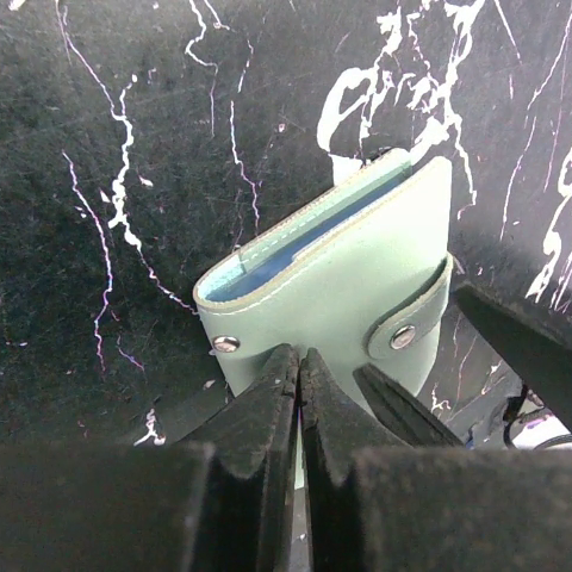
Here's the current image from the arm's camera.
Q1. Does the ray from the fingers go within 1 centimetre of the card holder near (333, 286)? Answer yes or no.
A1. no

